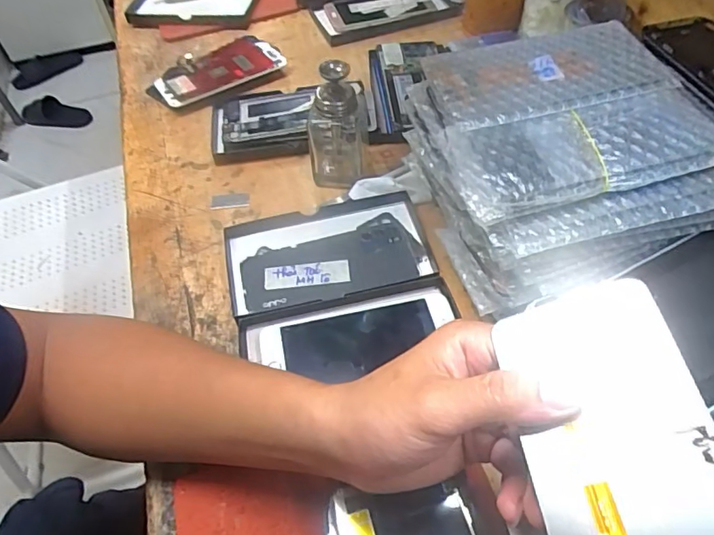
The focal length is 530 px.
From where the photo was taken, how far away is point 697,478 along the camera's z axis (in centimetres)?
21.8

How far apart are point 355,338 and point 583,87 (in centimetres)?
25.4

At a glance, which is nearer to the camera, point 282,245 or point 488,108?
point 488,108

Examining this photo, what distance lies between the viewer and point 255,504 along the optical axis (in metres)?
0.359

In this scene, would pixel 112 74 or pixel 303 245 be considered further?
pixel 112 74

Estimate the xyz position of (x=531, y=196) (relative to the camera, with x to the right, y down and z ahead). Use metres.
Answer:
(0.110, -0.045, 0.334)

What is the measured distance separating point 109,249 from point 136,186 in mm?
373

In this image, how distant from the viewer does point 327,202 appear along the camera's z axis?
20.87 inches

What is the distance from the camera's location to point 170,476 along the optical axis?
376 millimetres

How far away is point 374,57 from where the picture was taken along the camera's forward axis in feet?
2.158

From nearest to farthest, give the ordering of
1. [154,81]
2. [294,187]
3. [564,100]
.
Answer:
1. [564,100]
2. [294,187]
3. [154,81]

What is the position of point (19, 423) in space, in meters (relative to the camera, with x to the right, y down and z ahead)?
(-0.223, 0.103, 0.360)

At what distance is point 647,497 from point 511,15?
600 mm

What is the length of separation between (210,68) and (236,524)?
20.17 inches

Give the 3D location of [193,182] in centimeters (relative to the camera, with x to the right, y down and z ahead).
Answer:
(-16.9, -8.9, 55.3)

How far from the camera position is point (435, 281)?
456 millimetres

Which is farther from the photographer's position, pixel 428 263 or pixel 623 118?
pixel 428 263

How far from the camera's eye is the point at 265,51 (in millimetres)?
673

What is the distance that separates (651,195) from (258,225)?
327 millimetres

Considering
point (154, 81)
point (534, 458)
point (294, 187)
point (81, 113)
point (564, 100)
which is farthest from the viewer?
point (81, 113)

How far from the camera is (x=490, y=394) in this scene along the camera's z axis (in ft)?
0.750

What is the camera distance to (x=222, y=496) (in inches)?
14.29

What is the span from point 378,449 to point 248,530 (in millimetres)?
153
